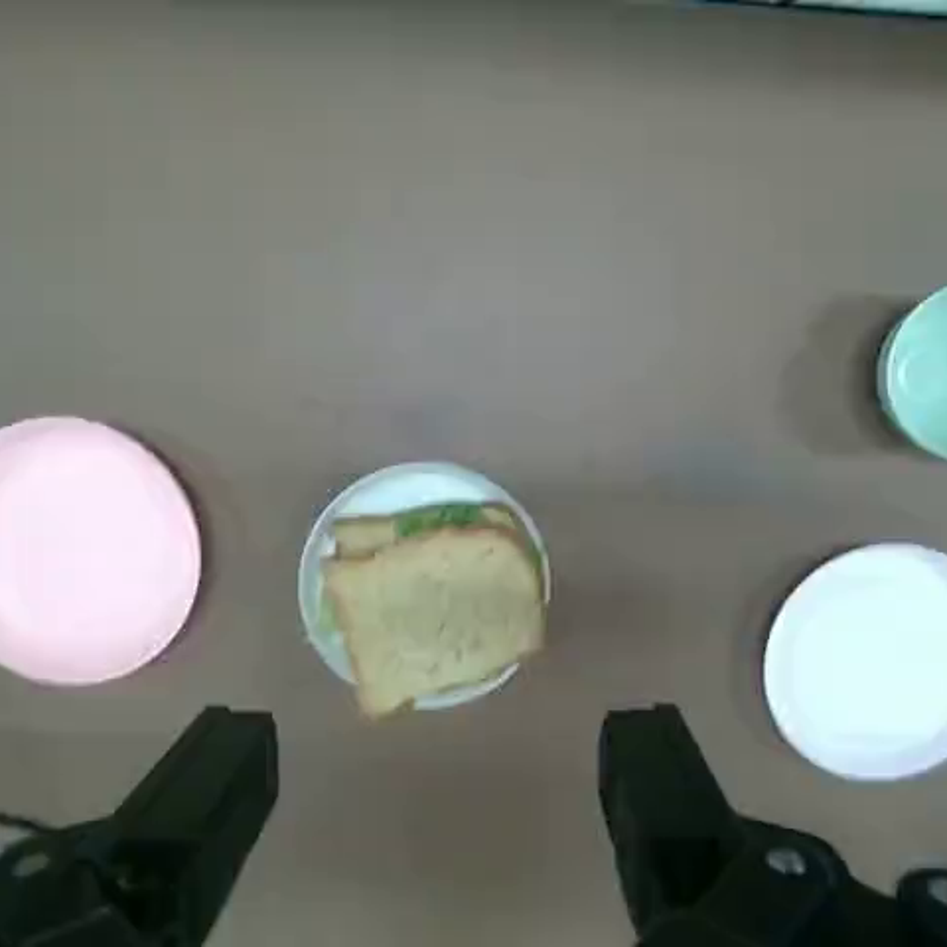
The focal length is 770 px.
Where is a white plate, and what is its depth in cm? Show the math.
Pixel: (886, 650)
Edges: (884, 545), (884, 778)
Span in pixels = 778 - 545 = 233 px
Actual span ≈ 18.3 cm
Depth = focal length × actual span / span in pixels = 770 × 18.3 / 233 = 60.5 cm
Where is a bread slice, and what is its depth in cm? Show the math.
Pixel: (438, 610)
Edges: (346, 640), (538, 579)
Span in pixels = √((538 - 346)² + (640 - 579)²) = 201 px
Actual span ≈ 13.7 cm
Depth = focal length × actual span / span in pixels = 770 × 13.7 / 201 = 52.5 cm
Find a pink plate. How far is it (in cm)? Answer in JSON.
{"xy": [62, 527], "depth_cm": 57.8}
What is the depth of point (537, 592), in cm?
52.5
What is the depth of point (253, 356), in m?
0.566
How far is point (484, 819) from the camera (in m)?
0.609
